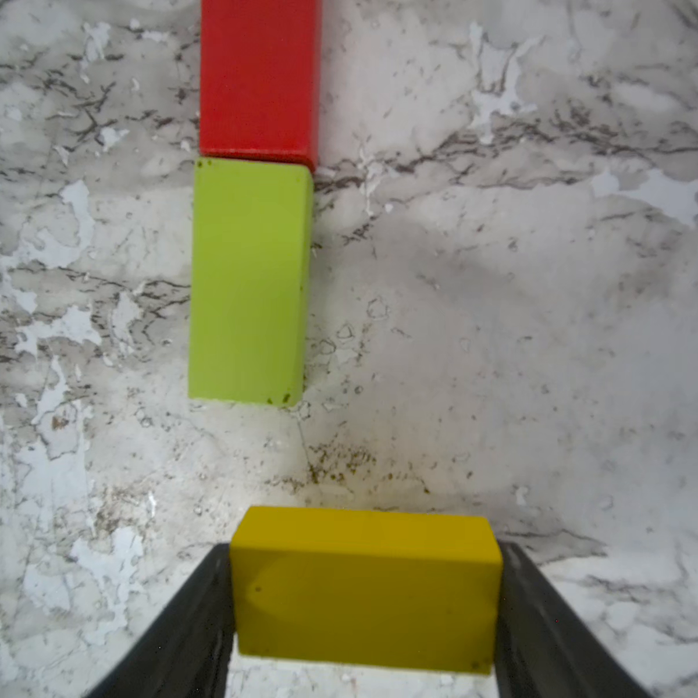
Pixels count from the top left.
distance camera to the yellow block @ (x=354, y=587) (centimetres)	8
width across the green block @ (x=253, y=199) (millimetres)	31
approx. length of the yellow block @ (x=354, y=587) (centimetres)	6
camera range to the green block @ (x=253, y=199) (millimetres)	103
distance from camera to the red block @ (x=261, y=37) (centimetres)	10
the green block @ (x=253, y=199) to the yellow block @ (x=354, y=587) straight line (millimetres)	90
